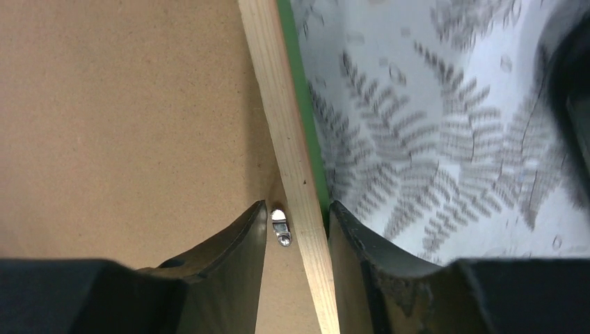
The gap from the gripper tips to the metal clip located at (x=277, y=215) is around 0.5 in.
